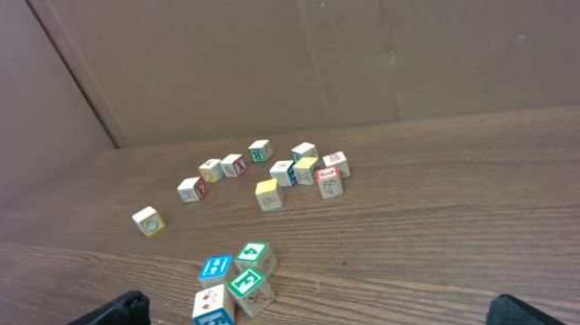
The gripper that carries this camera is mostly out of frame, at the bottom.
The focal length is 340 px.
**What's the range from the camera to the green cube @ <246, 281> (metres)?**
0.324 meters

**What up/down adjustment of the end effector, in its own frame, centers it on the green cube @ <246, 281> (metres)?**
down 0.146 meters

